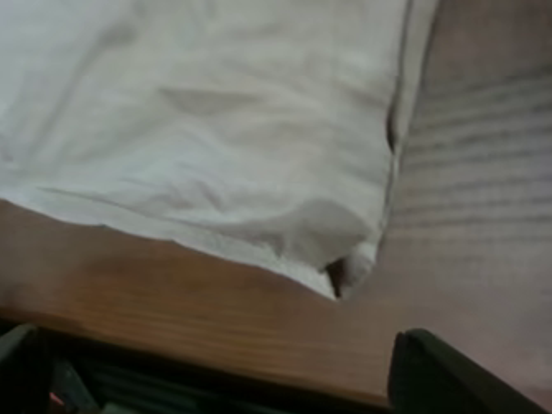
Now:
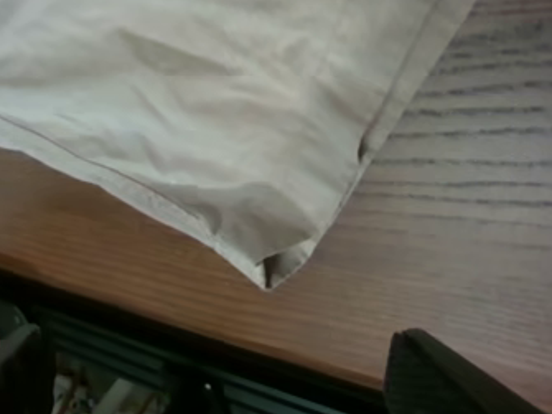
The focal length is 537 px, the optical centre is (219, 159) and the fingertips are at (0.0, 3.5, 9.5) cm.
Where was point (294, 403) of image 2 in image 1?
out of view
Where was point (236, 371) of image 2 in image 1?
[262, 402]
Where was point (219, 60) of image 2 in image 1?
[248, 91]
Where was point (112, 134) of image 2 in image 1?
[175, 187]
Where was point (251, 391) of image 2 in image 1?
out of view
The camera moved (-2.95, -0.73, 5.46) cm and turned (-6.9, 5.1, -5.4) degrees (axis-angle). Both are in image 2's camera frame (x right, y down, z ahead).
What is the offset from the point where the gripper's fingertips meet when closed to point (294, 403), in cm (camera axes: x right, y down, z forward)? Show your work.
Same point in image 1: out of view, so can't triangulate
Estimated depth: about 30.6 cm
Right of the camera = (x - centre x) * depth / focal length = (294 - 219) * 30.6 / 537 = 4.3 cm
Down from the camera = (y - centre y) * depth / focal length = (403 - 159) * 30.6 / 537 = 13.9 cm
From the fingertips = (right, down, depth) - fingertips = (4.3, 13.9, 30.6) - (0.0, 3.5, 9.5) = (4.3, 10.4, 21.1) cm
Is that point where the fingertips would close? no
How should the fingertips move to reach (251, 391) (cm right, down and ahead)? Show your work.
Same point in image 1: out of view, so can't triangulate
Estimated depth: about 32.3 cm
Right of the camera = (x - centre x) * depth / focal length = (251 - 219) * 32.3 / 537 = 1.9 cm
Down from the camera = (y - centre y) * depth / focal length = (391 - 159) * 32.3 / 537 = 14.0 cm
From the fingertips = (right, down, depth) - fingertips = (1.9, 14.0, 32.3) - (0.0, 3.5, 9.5) = (1.9, 10.5, 22.8) cm
Is that point where the fingertips would close? no
